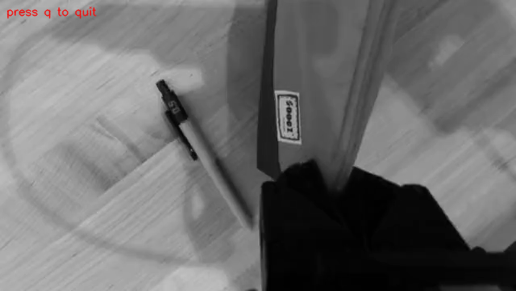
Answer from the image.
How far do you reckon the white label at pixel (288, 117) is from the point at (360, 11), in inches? approximately 3.1 inches
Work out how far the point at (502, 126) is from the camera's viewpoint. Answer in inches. approximately 12.5 inches
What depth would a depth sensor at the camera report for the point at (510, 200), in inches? approximately 13.7 inches
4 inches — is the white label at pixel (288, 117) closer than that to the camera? nope
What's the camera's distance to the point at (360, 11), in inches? approximately 6.6 inches
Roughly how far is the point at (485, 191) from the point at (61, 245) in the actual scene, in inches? approximately 16.7 inches
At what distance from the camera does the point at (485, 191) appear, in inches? approximately 13.1 inches
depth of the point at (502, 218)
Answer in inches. approximately 13.8 inches
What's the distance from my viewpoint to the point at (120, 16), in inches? approximately 7.9 inches
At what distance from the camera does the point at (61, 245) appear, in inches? approximately 8.9 inches
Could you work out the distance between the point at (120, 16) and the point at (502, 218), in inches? approximately 17.7 inches
